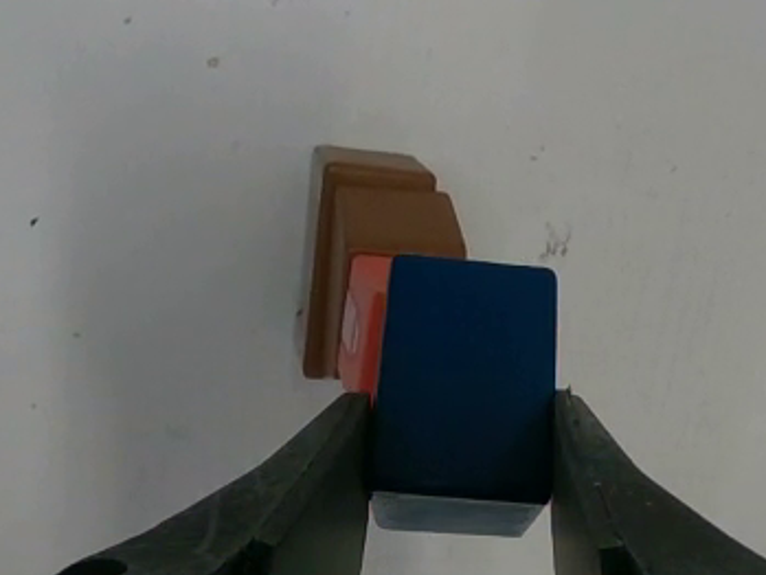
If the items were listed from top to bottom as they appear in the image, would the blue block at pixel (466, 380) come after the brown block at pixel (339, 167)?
yes
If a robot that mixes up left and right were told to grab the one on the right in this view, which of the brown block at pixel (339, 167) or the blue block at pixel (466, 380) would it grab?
the brown block
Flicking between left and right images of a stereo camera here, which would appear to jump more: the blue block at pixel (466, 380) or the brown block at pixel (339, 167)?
the blue block
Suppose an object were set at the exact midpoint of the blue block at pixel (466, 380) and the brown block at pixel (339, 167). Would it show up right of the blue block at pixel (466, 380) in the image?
no
